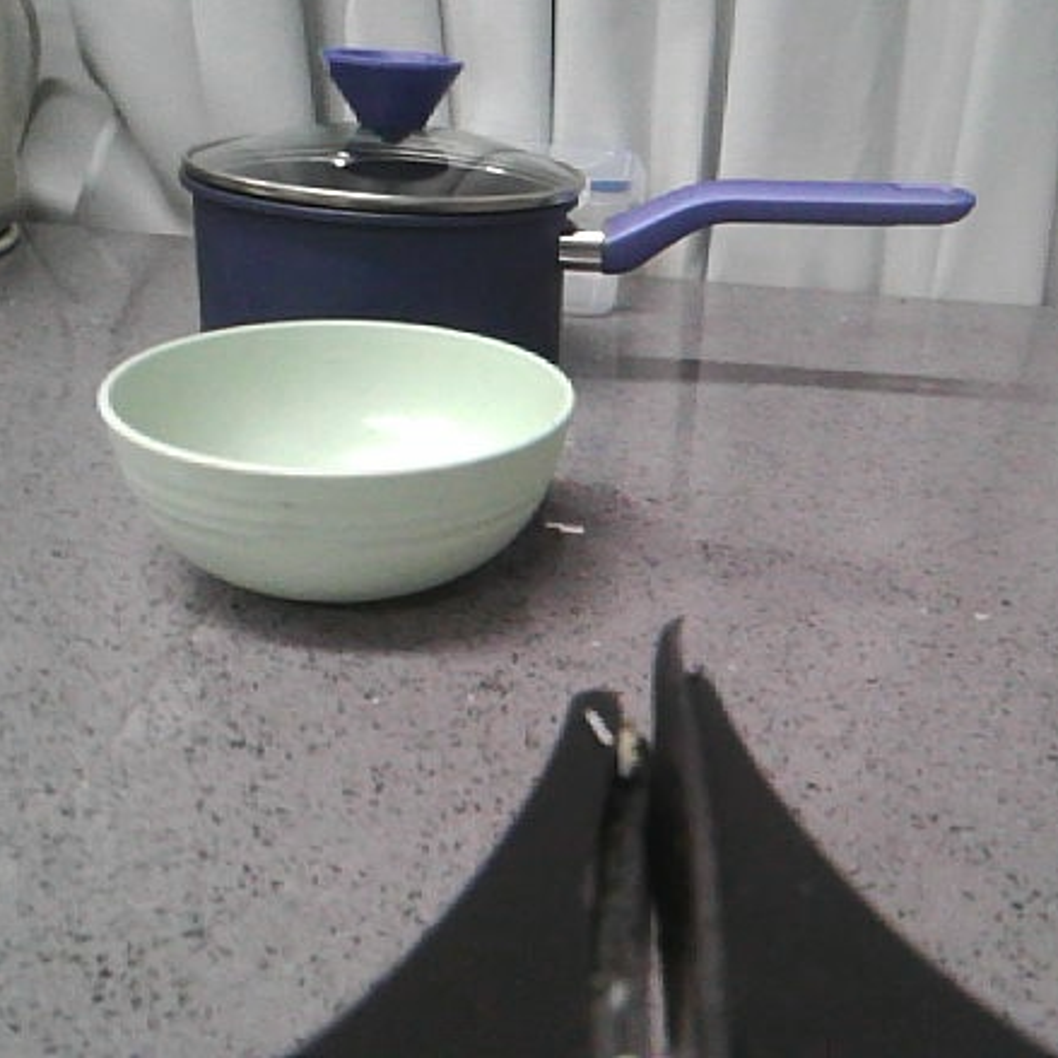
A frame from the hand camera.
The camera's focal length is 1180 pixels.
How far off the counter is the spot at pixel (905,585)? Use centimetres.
0.0 centimetres.
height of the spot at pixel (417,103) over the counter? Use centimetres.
12.1 centimetres.
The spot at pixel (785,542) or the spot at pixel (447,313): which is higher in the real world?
The spot at pixel (447,313).
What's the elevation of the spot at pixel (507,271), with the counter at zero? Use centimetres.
6.2 centimetres.
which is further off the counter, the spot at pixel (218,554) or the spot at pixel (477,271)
The spot at pixel (477,271).
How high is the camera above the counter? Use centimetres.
16.9 centimetres.
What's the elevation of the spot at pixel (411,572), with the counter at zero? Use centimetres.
2.1 centimetres.
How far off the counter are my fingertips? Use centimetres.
9.7 centimetres.
